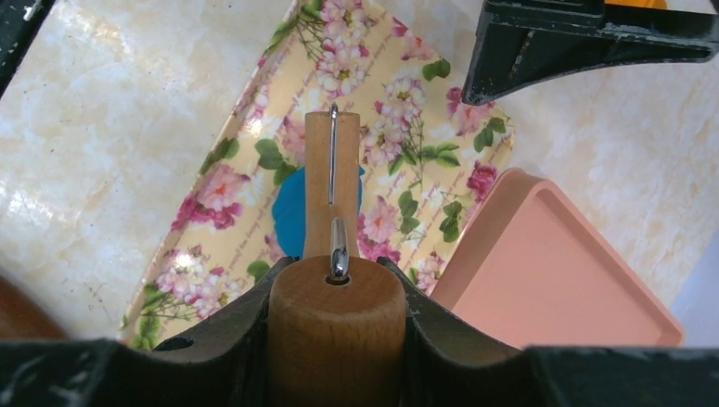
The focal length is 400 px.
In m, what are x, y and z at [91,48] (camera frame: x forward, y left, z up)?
(0.229, 0.157, 0.091)

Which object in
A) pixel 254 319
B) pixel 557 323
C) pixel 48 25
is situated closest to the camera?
pixel 254 319

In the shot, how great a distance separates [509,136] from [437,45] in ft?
0.325

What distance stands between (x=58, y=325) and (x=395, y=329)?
0.262m

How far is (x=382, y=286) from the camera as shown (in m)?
0.097

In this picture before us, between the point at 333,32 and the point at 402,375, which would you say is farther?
the point at 333,32

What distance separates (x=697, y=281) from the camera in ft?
1.782

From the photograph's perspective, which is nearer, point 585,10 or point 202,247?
point 585,10

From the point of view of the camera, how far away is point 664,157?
0.459m

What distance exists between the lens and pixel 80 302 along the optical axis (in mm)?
256

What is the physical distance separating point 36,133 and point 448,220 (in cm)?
30.2

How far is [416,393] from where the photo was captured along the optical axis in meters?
0.078

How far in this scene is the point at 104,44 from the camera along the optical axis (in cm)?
23.1

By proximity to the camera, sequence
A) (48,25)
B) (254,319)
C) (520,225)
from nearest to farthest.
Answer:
(254,319), (48,25), (520,225)

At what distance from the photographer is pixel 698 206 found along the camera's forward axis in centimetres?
50.7

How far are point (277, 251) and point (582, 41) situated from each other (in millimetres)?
229

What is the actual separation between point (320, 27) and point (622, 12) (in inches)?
6.98

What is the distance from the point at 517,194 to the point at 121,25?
31.5cm

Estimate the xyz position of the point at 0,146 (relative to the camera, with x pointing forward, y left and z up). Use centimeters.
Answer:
(22.2, 20.6, 3.3)

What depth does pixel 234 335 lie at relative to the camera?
7.7 cm

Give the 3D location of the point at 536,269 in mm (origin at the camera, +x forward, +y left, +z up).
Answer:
(405, -177, -66)

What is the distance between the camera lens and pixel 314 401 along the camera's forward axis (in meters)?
0.087

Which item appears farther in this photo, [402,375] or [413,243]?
[413,243]
